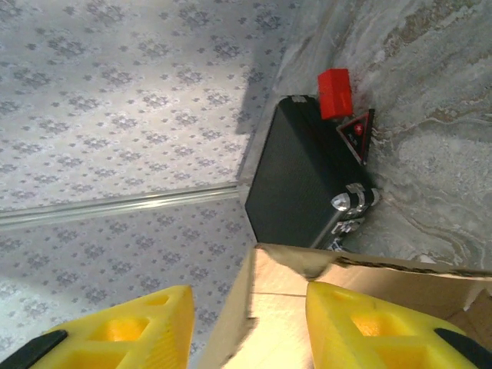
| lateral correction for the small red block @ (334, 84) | right |
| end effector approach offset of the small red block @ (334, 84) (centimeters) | 33.3 |
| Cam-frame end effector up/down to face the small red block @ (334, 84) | up |
